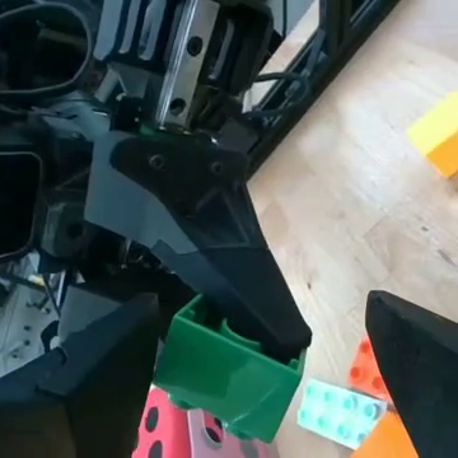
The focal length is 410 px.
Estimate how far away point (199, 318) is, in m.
0.105
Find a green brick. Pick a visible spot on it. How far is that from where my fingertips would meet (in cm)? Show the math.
Where the fingertips would meet: at (260, 306), depth ≈ 11.0 cm
Green brick: at (216, 375), depth ≈ 10.0 cm
Ahead = object depth - fingertip depth = 10.0 - 11.0 = -1.0 cm
Right of the fingertips ≈ -1.1 cm
Down from the fingertips ≈ 1.5 cm
Distance = √(ahead² + right² + down²) = √((-1.0)² + (-1.1)² + 1.5²) = 2.1 cm
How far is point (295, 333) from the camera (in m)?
0.099
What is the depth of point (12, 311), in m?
4.353
